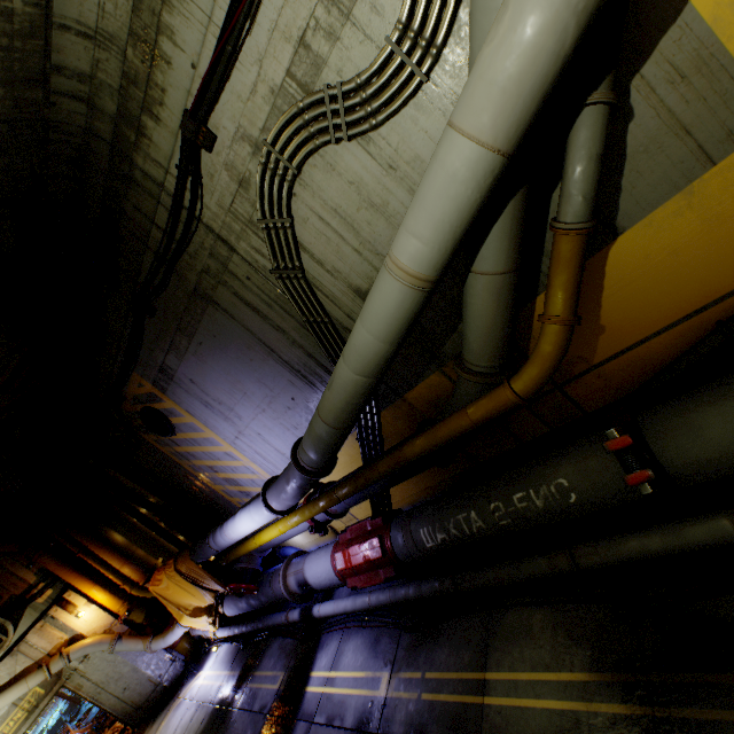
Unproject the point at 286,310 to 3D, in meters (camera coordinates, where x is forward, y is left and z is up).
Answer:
(4.98, 1.10, 0.77)

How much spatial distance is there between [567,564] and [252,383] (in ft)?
16.0

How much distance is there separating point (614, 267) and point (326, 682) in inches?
259

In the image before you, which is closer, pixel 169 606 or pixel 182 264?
pixel 182 264

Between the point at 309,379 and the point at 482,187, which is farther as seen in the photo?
the point at 309,379

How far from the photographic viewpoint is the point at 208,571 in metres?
8.98

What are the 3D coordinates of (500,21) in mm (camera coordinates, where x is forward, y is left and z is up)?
(1955, -712, 1842)

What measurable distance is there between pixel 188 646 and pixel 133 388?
885cm

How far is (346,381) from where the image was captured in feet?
12.0

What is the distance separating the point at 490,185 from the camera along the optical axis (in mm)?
2381

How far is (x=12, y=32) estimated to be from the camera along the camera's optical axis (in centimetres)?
326

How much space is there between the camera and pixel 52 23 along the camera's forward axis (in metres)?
3.45

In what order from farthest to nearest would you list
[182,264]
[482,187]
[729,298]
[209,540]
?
[209,540], [182,264], [729,298], [482,187]

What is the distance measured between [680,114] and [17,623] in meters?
16.2

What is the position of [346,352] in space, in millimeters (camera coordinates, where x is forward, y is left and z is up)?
(3559, 195, 139)

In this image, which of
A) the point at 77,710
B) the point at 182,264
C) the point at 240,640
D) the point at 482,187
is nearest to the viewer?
the point at 482,187

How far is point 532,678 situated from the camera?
3.25 m

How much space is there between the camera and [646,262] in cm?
330

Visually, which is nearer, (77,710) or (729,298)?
(729,298)

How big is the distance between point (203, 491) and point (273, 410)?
4342 millimetres

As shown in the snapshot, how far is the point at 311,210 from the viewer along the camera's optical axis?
407 centimetres

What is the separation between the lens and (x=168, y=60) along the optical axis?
12.1 feet

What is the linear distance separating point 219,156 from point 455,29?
264 centimetres
